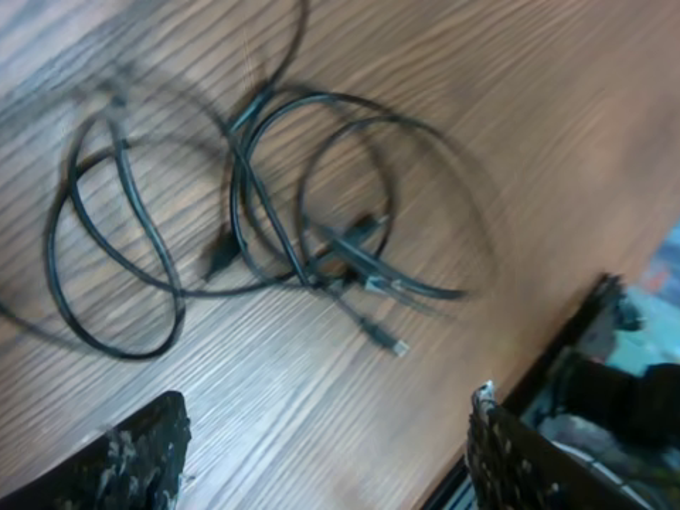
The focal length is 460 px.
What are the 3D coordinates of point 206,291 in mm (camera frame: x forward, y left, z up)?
(294, 86, -23)

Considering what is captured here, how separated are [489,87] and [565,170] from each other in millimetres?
148

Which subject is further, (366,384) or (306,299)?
(366,384)

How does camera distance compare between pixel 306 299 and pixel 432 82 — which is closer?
pixel 306 299

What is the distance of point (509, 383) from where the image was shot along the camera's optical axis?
487 millimetres

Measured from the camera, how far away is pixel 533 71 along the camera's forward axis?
1.449 ft

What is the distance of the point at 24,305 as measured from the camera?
0.239 metres

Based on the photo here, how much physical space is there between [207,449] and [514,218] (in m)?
0.344

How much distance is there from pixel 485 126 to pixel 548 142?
9.9 centimetres

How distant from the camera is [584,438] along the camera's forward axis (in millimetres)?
437

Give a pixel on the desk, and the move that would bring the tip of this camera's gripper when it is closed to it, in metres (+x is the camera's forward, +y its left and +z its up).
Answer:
[560, 142], offset (0.385, -0.232, 0.151)

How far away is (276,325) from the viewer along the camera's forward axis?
326 millimetres

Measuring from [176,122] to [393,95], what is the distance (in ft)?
0.547

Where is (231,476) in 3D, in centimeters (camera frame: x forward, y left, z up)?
(32.3, 7.7, -15.7)

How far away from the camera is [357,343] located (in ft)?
1.210

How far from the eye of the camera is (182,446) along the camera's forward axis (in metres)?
0.094

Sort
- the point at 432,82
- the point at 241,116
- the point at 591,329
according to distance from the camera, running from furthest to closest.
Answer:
the point at 591,329 → the point at 432,82 → the point at 241,116

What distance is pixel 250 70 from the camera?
0.948 feet

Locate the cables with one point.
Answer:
(305, 269)
